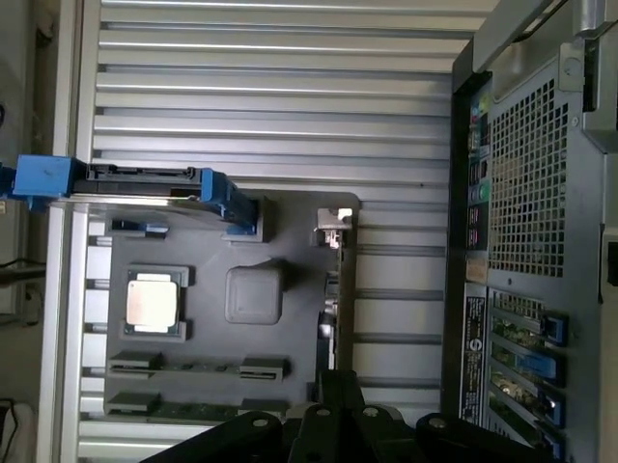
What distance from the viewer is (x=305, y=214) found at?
0.339 m

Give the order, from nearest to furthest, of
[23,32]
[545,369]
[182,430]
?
[545,369]
[182,430]
[23,32]

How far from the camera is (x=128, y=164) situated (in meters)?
0.349

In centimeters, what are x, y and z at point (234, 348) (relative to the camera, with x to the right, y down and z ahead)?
(-6.5, 9.9, 33.4)

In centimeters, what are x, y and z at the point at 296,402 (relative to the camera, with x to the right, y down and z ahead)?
(-1.0, 14.7, 33.3)

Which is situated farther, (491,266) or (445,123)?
(445,123)

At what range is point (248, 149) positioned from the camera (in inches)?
13.68

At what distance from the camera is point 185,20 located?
0.352 m

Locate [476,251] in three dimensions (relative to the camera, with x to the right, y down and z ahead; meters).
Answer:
(0.134, 0.012, 0.301)

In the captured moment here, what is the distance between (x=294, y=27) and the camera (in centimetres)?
35.0

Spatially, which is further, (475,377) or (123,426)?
(123,426)

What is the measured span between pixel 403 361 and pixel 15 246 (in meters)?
1.184

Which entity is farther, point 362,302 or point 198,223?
point 362,302

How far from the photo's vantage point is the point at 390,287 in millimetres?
342

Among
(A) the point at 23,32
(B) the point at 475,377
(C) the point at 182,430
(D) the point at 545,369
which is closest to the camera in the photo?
(D) the point at 545,369

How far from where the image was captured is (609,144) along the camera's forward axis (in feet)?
0.576

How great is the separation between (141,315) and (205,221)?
121mm

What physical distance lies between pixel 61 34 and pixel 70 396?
0.335 m

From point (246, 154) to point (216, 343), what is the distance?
172 mm

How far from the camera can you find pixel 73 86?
356mm

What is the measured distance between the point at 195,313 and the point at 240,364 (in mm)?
60

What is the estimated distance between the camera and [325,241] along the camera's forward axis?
300mm

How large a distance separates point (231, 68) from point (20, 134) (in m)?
1.045
